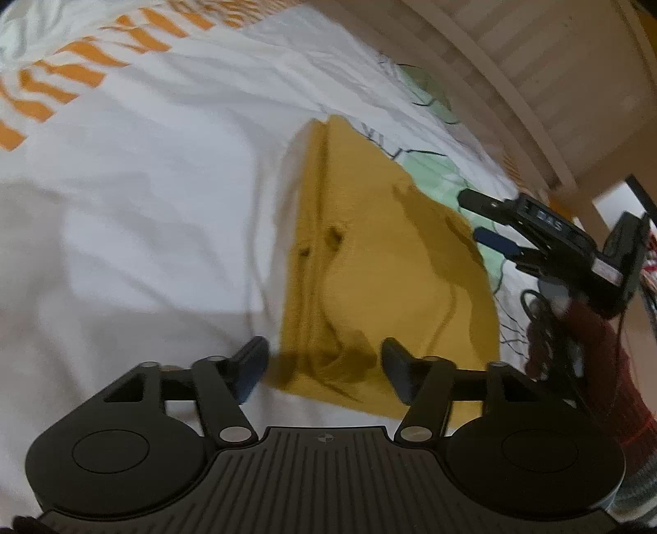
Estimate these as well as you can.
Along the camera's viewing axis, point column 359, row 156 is 22.9 centimetres out.
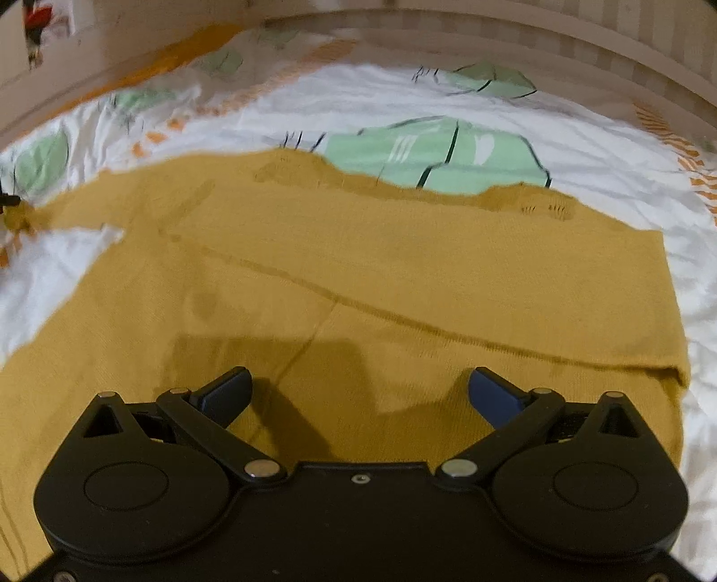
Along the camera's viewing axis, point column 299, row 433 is 12.5 centimetres out.
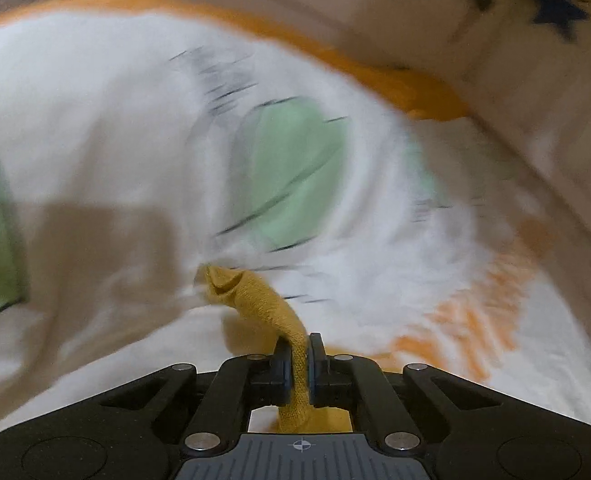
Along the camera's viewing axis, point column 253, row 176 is 20.4 centimetres out.
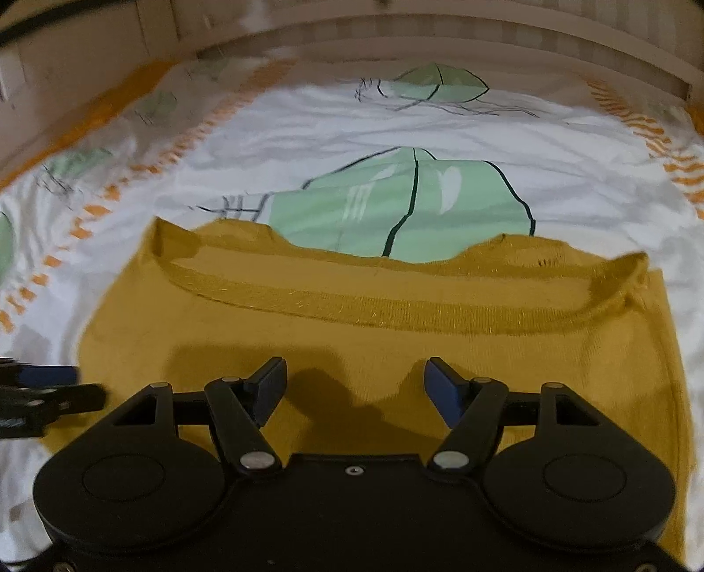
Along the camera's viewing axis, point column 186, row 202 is 32.1 centimetres out.
